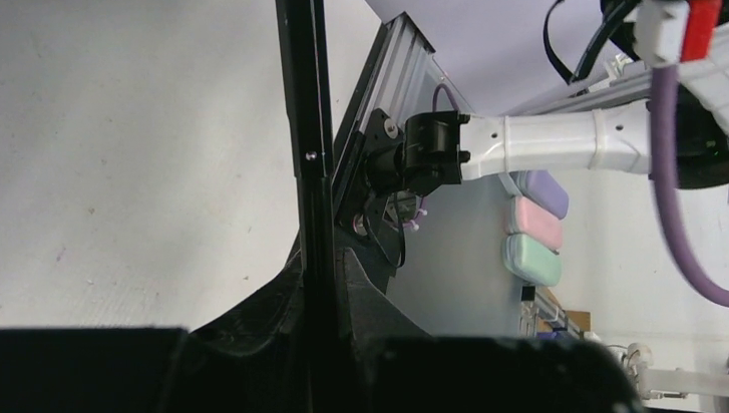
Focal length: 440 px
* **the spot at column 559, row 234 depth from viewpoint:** 93.2 cm
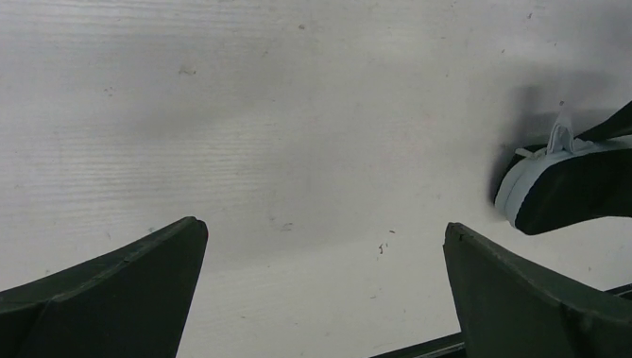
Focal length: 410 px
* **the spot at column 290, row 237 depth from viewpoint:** 28.9 cm
